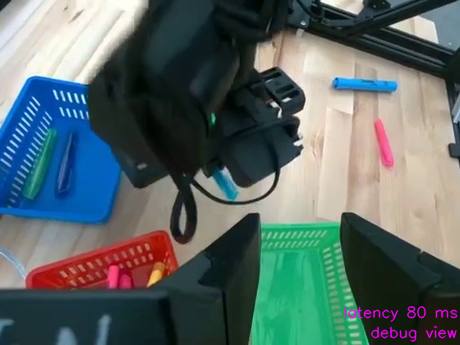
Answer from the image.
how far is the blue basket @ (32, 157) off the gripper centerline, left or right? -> Left by 0.276 metres.
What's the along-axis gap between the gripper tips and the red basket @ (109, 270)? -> 0.145 metres.
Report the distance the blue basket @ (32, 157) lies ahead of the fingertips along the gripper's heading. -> 0.224 metres.
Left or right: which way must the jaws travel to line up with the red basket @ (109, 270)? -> Left.
